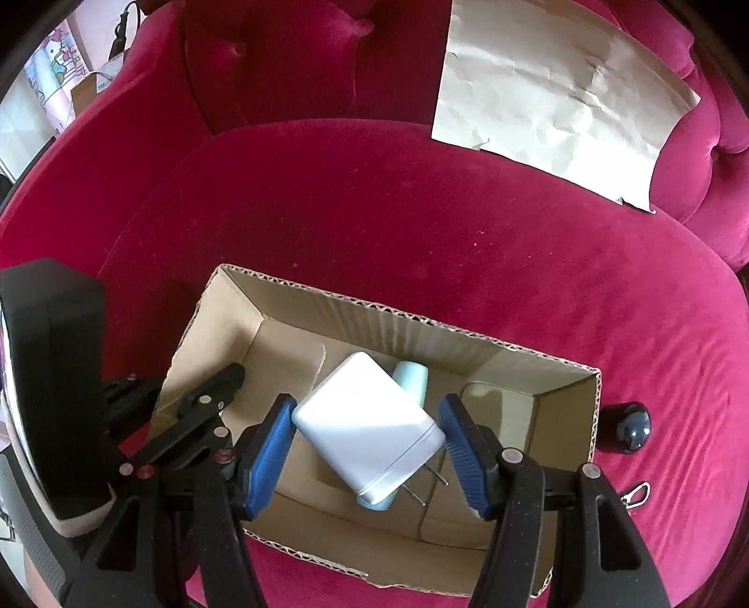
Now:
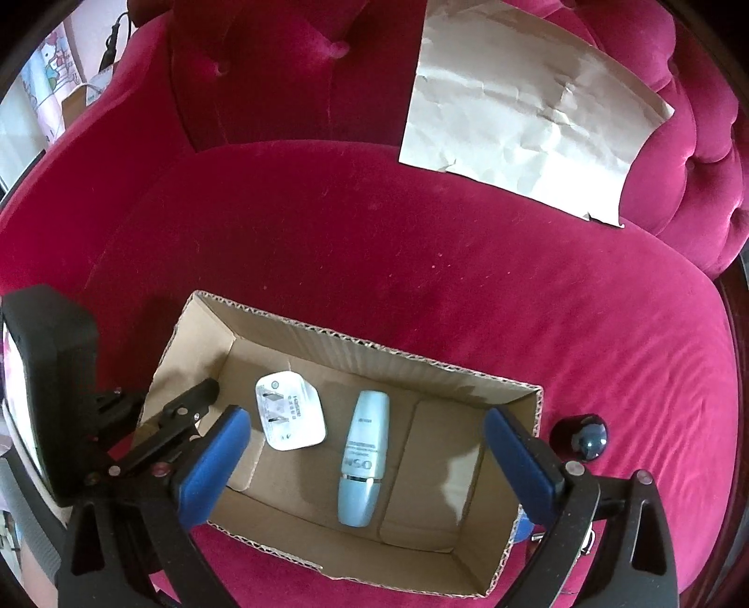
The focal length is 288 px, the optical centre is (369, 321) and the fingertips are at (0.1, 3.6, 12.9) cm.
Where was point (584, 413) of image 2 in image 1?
[625, 402]
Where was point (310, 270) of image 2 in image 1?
[341, 251]
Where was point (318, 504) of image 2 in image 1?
[350, 499]
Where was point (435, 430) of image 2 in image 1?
[483, 417]
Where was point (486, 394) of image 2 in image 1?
[541, 378]
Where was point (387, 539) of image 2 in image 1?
[427, 536]
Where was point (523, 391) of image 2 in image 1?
[582, 374]
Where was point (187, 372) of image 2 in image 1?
[209, 356]
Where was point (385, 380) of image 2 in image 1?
[431, 362]
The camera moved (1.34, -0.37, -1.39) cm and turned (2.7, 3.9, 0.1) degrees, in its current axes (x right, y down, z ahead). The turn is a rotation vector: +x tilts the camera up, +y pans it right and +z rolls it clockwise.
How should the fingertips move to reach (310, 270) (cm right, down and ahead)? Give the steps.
Same point in image 1: (341, 251)
Lens distortion: too large to triangulate
Depth by eye ~ 23.8 cm
Right of the camera ~ -5.0 cm
Down from the camera ~ -4.3 cm
From the fingertips = (right, down, depth) - fingertips = (-5.0, -4.3, 23.8) - (0.1, 3.6, 12.9) = (-5.1, -7.9, 10.9) cm
Between the fingers? no
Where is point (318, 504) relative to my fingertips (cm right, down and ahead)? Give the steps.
Same point in image 1: (350, 499)
Lens distortion: too large to triangulate
Depth by eye ~ 17.0 cm
Right of the camera ~ -3.6 cm
Down from the camera ~ 12.9 cm
From the fingertips = (right, down, depth) - fingertips = (-3.6, 12.9, 17.0) - (0.1, 3.6, 12.9) = (-3.7, 9.3, 4.1) cm
Between the fingers? no
